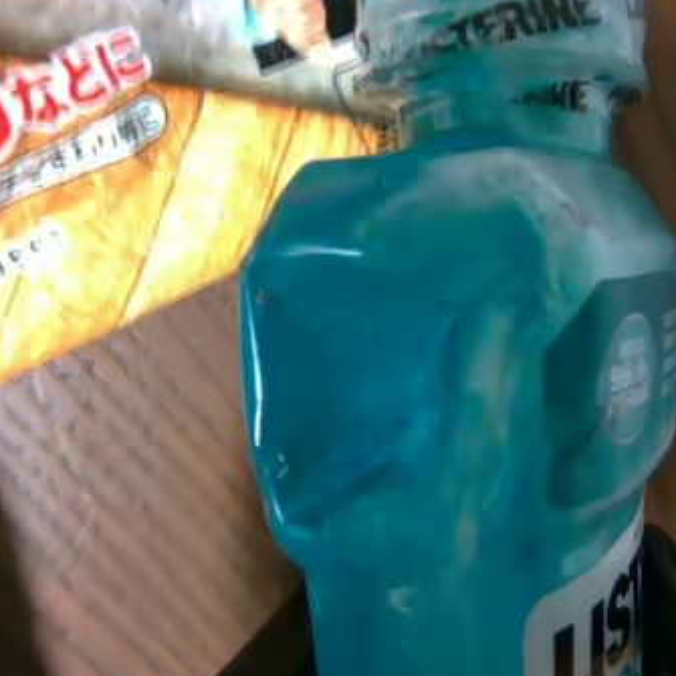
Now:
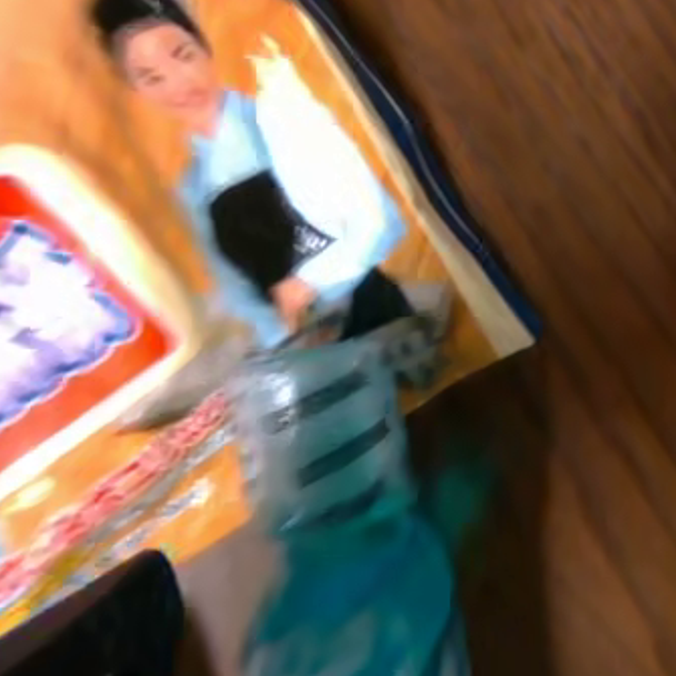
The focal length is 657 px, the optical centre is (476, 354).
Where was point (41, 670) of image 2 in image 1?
on the gripper
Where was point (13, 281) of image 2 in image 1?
out of view
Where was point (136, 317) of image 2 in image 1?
out of view
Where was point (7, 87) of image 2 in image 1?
out of view
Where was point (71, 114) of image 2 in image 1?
out of view
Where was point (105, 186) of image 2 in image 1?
out of view
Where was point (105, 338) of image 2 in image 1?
out of view
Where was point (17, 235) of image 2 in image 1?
out of view
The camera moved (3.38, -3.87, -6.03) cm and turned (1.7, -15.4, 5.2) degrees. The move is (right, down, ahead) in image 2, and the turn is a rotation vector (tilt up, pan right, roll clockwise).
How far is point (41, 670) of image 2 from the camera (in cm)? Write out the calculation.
In image 1: it moves with the camera, so can't triangulate
Depth ≈ 6.9 cm
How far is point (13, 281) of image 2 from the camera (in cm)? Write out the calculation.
In image 1: out of view, so can't triangulate
Depth ≈ 11.1 cm
